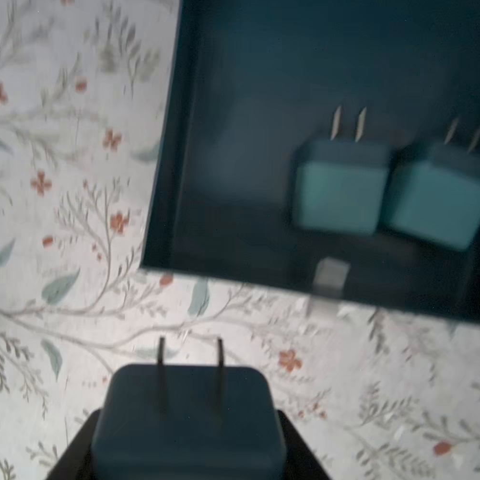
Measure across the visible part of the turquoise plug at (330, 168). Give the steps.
True size ≈ 4.5 cm
Endpoints: (297, 166), (387, 174)
Apparent size = √((387 - 297)² + (174 - 166)²) = 90 px
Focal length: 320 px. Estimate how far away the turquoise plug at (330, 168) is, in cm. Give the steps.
Depth = focal length × true size / apparent size = 320 × 4.5 / 90 = 16.0 cm
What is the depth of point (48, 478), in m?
0.062
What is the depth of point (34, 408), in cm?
22.0
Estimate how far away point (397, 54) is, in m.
0.188
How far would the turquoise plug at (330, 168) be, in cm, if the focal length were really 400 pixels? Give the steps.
Depth = focal length × true size / apparent size = 400 × 4.5 / 90 = 20.0 cm
